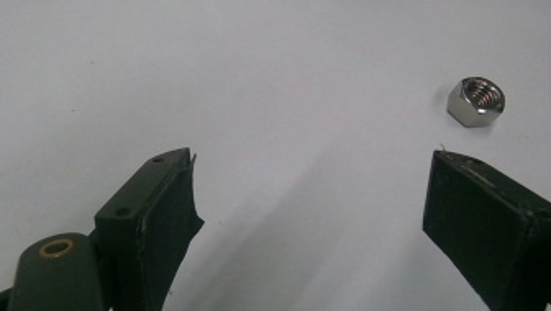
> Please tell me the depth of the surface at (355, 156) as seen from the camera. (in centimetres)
15
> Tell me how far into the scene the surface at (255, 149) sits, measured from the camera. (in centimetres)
15
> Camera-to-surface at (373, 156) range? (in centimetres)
16
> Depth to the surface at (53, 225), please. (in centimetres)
12
